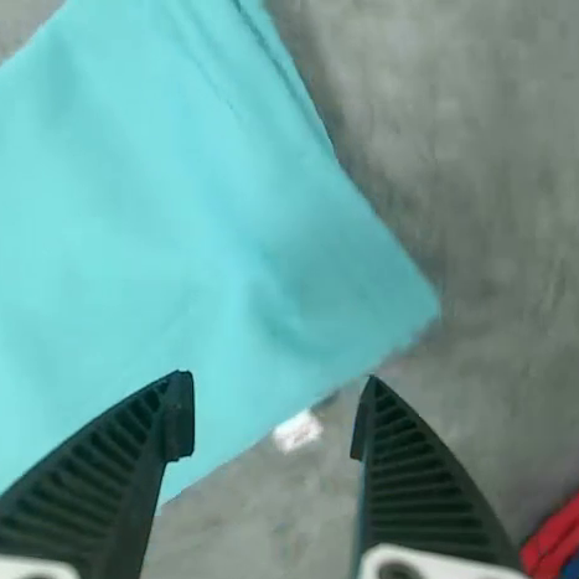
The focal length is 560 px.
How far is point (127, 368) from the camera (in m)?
0.21
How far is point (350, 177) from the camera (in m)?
0.20
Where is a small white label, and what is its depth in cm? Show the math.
Location: (296, 434)
Endpoints: (275, 443), (318, 421)
Size in pixels = √((318 − 275)² + (443 − 421)²) = 48 px
Actual size ≈ 1.8 cm
Depth = focal length × actual size ÷ size in pixels = 560 × 1.8 ÷ 48 = 21.0 cm
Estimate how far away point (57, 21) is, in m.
0.19
